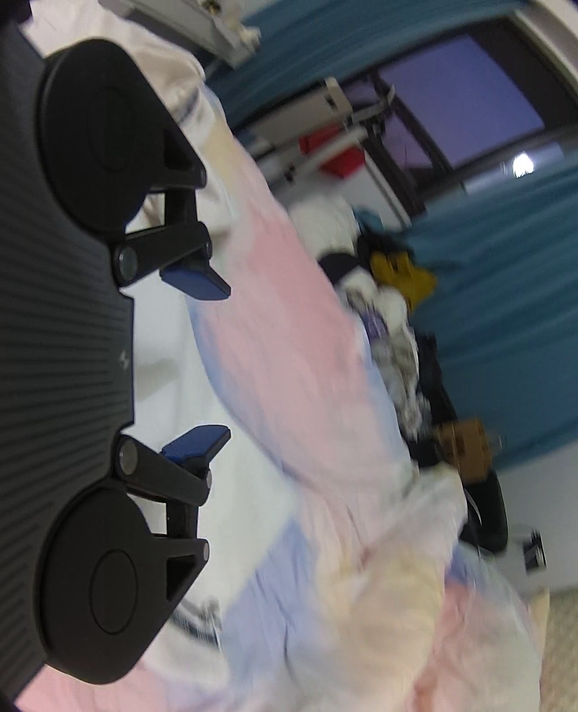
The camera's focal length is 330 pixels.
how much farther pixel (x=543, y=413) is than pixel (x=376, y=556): 1.00 meters.
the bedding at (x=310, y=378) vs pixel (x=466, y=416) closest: The bedding at (x=310, y=378).
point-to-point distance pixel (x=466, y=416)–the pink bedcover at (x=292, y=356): 1.49 meters.
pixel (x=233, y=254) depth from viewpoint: 0.44 meters.
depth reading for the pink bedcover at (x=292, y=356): 0.45 meters.
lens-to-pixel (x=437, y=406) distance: 1.51 meters.
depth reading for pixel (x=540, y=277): 1.28 meters.
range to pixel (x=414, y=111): 1.48 meters.
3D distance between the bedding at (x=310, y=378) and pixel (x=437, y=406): 1.25 meters.
